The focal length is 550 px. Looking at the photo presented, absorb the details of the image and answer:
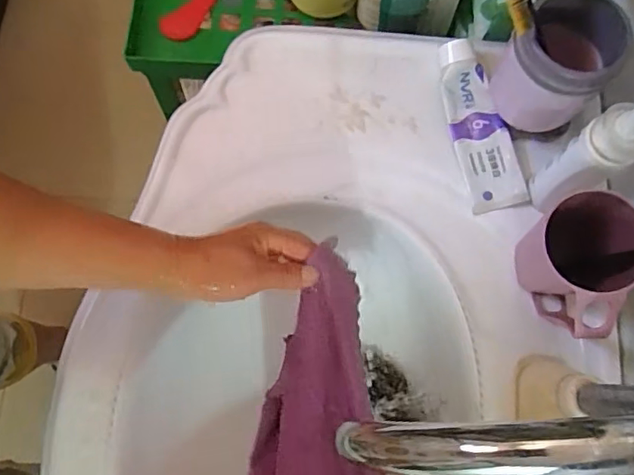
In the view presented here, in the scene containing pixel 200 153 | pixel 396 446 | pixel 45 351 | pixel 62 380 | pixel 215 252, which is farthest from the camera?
pixel 45 351

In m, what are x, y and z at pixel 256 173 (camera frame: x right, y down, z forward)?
(-0.058, -0.061, 0.527)

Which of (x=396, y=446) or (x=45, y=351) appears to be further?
(x=45, y=351)

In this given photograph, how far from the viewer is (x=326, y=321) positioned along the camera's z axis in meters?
0.431

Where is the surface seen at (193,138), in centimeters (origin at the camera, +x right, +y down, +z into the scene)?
(-11.9, -9.5, 53.1)

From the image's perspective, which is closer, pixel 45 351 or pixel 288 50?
pixel 288 50

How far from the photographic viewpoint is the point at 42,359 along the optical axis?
998 mm

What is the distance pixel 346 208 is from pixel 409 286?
0.097m

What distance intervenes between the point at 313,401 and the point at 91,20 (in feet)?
3.549

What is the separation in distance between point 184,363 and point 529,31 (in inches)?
18.39

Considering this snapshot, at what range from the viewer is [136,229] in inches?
15.49

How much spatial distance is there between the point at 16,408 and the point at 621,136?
1.118m

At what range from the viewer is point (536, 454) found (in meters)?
0.206

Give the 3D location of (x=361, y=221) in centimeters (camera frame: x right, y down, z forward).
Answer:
(4.4, -1.6, 54.8)

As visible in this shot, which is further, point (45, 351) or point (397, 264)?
point (45, 351)

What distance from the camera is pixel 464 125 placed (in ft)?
1.759

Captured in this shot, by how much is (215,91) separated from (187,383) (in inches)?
12.28

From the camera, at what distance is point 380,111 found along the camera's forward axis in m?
0.545

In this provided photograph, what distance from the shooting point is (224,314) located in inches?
25.32

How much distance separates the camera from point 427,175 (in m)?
0.535

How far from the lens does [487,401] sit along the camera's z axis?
48.3 cm

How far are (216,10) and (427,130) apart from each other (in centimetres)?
32.6

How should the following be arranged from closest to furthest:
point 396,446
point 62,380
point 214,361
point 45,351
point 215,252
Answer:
point 396,446 < point 215,252 < point 62,380 < point 214,361 < point 45,351
